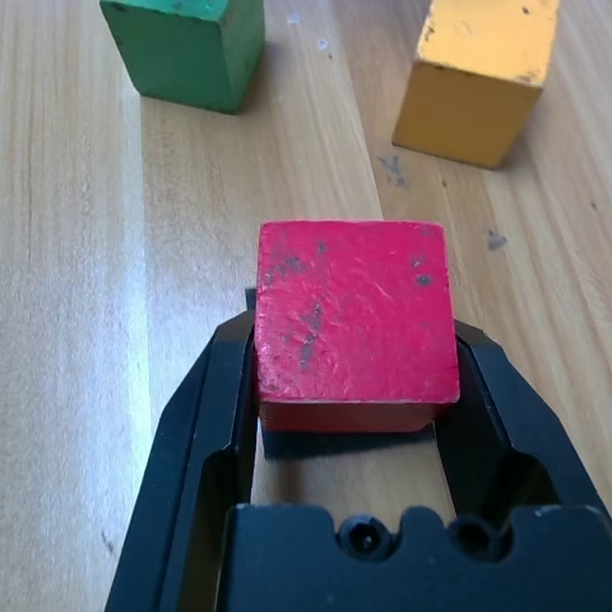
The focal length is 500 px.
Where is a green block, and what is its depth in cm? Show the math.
Pixel: (189, 51)
Opposite edges: (121, 56), (258, 56)
Size in pixels = 258 - 121 = 137 px
Physical size ≈ 5.0 cm
Distance from the camera = focal length · physical size / size in pixels = 500 · 5.0 / 137 = 18.2 cm
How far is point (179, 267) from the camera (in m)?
0.167
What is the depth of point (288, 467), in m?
0.143
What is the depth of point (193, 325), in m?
0.159
